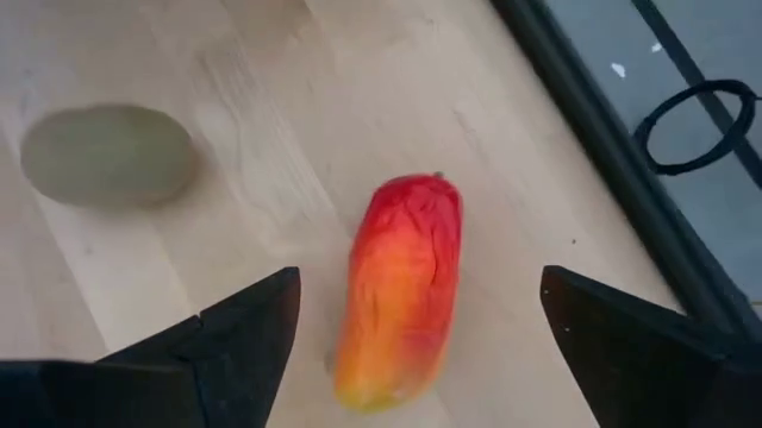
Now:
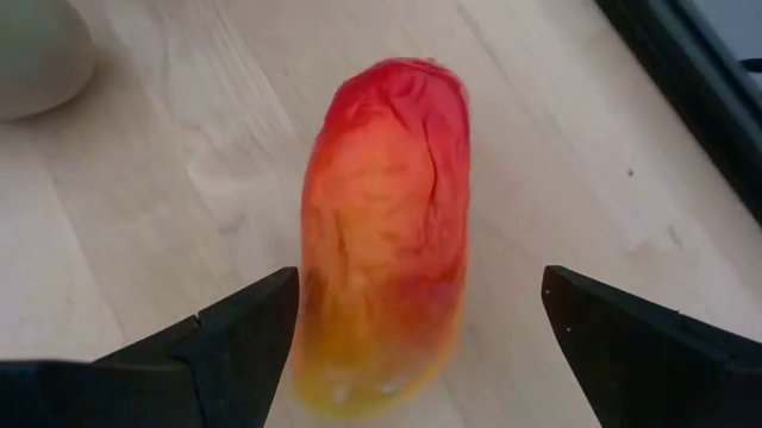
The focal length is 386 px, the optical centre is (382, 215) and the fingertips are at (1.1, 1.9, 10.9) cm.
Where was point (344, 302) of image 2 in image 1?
[374, 343]
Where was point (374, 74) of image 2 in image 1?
[399, 189]
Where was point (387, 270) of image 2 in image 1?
[402, 327]
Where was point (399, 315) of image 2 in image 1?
[406, 353]
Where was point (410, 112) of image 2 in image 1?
[423, 223]
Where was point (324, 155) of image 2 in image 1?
[366, 247]
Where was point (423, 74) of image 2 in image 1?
[432, 193]
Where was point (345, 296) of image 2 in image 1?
[375, 340]
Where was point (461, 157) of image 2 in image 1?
[454, 253]
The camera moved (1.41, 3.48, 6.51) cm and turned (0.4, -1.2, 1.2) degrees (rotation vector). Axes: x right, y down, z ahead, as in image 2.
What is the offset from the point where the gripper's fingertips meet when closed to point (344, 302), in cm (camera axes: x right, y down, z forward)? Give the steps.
In image 1: (374, 343)
Lens distortion: small
With the camera's turn undone = (374, 343) rotated by (-0.4, 1.2, -1.2) degrees = (385, 346)
Disparity in y = 346 - 302 = 44 px
Pixels from centre = 346 - 215 = 131 px
Depth = (focal length * move down - pixels from centre * move ahead) / disparity = (386 * 3.48 - 131 * 6.51) / 44 = (1343.28 - 852.81) / 44 = 490.47 / 44 = 11.1 cm
Right of the camera = (x - centre x) * depth / focal length = (344 - 382) * 11.1 / 386 = -1.1 cm
Down from the camera = (y - centre y) * depth / focal length = (302 - 215) * 11.1 / 386 = 2.5 cm
Offset = (right, down, depth) - fingertips = (-1.1, 2.5, 11.1) - (1.1, 1.9, 10.9) = (-2.2, 0.6, 0.2) cm
If I closed now, would that point be between the fingertips? maybe
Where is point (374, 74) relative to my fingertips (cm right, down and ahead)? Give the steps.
In image 1: (399, 189)
Lens distortion: small
With the camera's turn undone = (399, 189) rotated by (-0.4, 1.2, -1.2) degrees = (407, 191)
Disparity in y = 191 - 74 = 117 px
Pixels from centre = 191 - 215 = -24 px
Depth = (focal length * move down - pixels from centre * move ahead) / disparity = (386 * 3.48 - (-24) * 6.51) / 117 = (1343.28 - (-156.24)) / 117 = 1499.52 / 117 = 12.8 cm
Right of the camera = (x - centre x) * depth / focal length = (374 - 382) * 12.8 / 386 = -0.3 cm
Down from the camera = (y - centre y) * depth / focal length = (74 - 215) * 12.8 / 386 = -4.7 cm
Offset = (right, down, depth) - fingertips = (-0.3, -4.7, 12.8) - (1.1, 1.9, 10.9) = (-1.4, -6.6, 1.9) cm
If I closed now, would that point be between the fingertips? no
